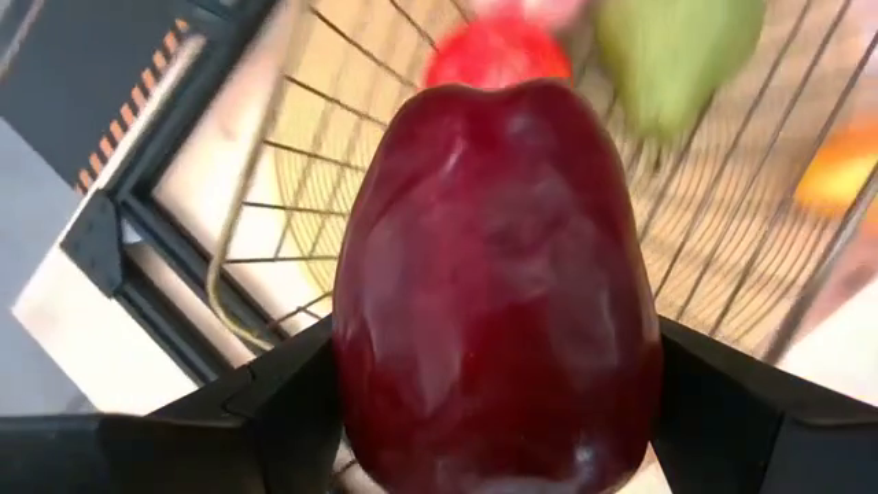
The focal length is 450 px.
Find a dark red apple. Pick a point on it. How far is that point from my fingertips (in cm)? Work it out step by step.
Where the fingertips would meet: at (484, 329), depth ≈ 11.0 cm
Dark red apple: at (497, 281), depth ≈ 7.0 cm
Ahead = object depth - fingertip depth = 7.0 - 11.0 = -4.0 cm
Right of the fingertips ≈ -0.2 cm
Down from the fingertips ≈ -1.4 cm
Total distance = √(ahead² + right² + down²) = √((-4.0)² + (-0.2)² + (-1.4)²) = 4.2 cm
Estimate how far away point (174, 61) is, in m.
0.320
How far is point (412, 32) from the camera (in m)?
0.298
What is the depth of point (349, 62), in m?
0.308
